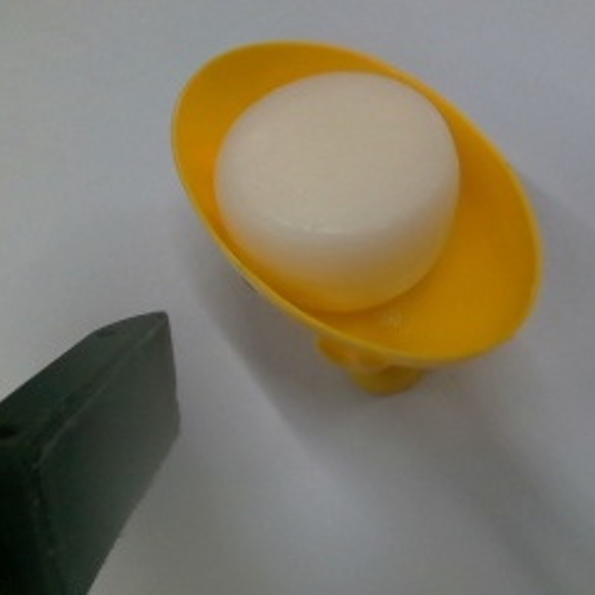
Side to side, the width of the white ball seen at (338, 174) is about 6.3 cm.
